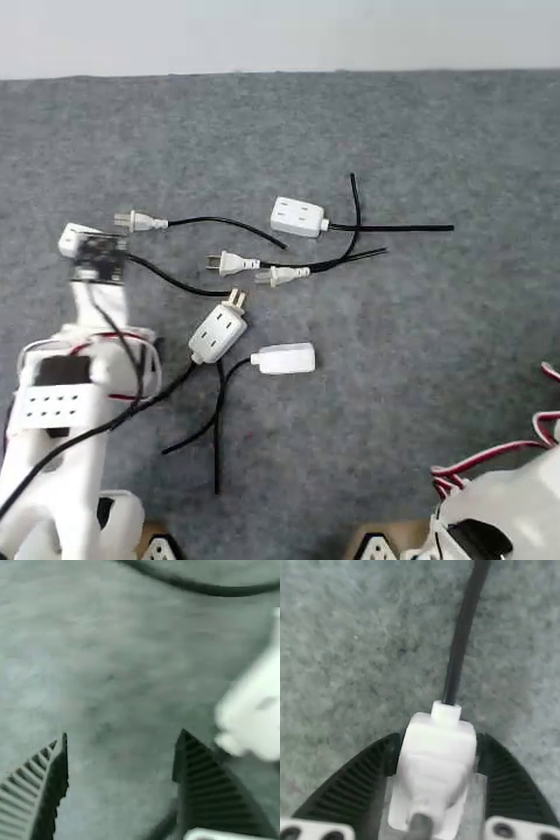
Q1. How far does point (33,803) lie from the point of view of this shot? No need to be exact.
A1. 88 millimetres.

Q2. When you look at this photo, can you tell me which of the two, point (72,612) or point (42,792), is positioned farther away from the camera that took it?
A2. Point (72,612).

Q3. Estimate the real-world distance between point (72,612) and point (14,594). No need to be exact.
A3. 26 millimetres.

Q4. Tell me how far into the scene point (115,638) sits, measured from the camera. No need to be exact.
A4. 141 millimetres.

Q5. For this image, determine the depth of point (14,594). No need to be exact.
A5. 139 millimetres.

Q6. Measure the straight-line distance from point (229,607) to point (33,803). No need to be exact.
A6. 104 millimetres.

